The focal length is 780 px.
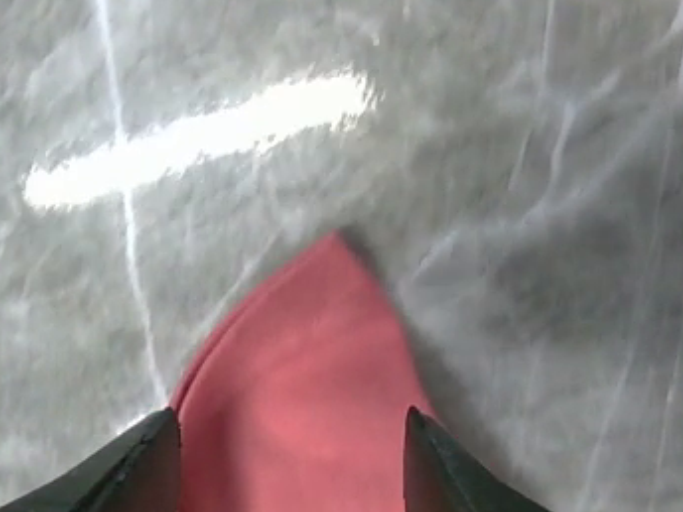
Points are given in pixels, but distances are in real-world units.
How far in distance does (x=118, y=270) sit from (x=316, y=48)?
0.236 ft

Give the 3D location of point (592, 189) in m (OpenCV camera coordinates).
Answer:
(0.049, -0.013, 0.157)

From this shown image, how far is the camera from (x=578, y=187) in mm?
157

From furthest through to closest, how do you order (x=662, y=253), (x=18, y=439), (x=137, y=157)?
(x=18, y=439)
(x=137, y=157)
(x=662, y=253)

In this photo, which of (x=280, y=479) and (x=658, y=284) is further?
(x=280, y=479)

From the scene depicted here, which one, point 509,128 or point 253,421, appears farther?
point 253,421

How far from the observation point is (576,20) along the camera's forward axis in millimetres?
150

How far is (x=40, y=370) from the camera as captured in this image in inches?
8.01

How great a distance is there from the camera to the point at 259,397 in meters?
0.186

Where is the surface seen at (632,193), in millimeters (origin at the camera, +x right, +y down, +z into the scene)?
(56, -12, 155)

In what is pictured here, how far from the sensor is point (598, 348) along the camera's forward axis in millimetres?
164

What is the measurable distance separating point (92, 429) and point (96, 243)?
53 millimetres

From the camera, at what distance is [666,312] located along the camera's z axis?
159mm

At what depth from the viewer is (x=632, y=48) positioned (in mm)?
149

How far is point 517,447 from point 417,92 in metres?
0.081

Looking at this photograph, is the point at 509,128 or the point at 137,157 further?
the point at 137,157

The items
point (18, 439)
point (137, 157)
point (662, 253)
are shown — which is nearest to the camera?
point (662, 253)

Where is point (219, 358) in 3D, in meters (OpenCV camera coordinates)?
(-0.029, 0.025, 0.186)

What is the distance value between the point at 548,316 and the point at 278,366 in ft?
0.205

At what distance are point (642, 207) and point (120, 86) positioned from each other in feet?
0.372

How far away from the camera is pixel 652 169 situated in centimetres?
15.3

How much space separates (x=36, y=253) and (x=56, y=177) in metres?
0.021

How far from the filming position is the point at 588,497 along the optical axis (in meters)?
0.174
